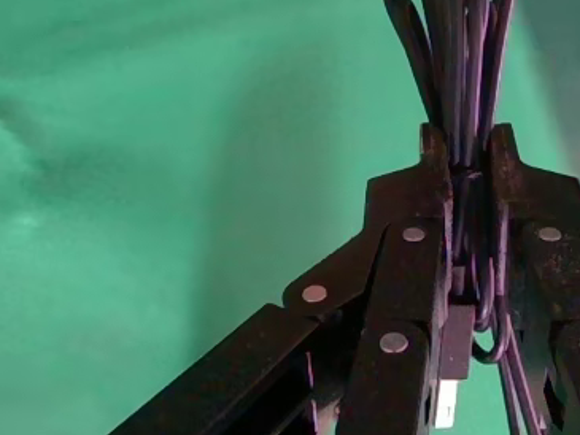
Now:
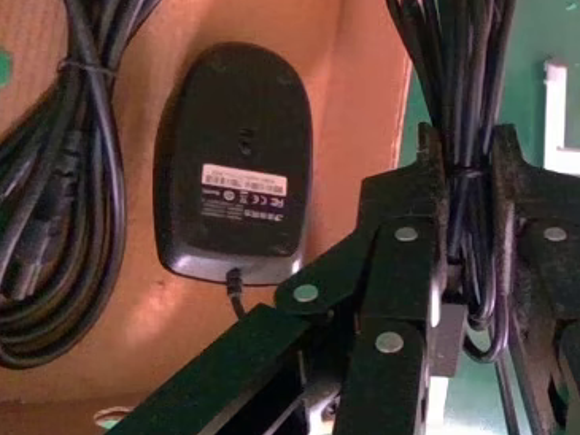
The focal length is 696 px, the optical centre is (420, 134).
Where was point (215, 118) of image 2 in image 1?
out of view
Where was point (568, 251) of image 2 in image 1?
on the gripper
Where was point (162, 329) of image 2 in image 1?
out of view
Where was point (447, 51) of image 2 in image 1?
moved
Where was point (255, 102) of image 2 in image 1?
out of view
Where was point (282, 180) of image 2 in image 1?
out of view
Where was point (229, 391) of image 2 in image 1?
on the gripper
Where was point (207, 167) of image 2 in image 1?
out of view
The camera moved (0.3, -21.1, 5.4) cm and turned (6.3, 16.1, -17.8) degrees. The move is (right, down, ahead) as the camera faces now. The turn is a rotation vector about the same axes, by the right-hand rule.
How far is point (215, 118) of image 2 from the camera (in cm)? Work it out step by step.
Same point in image 1: out of view, so can't triangulate
Estimated depth ≈ 28.2 cm
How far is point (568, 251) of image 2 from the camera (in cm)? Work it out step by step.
Same point in image 1: it moves with the camera, so can't triangulate
Estimated depth ≈ 10.8 cm
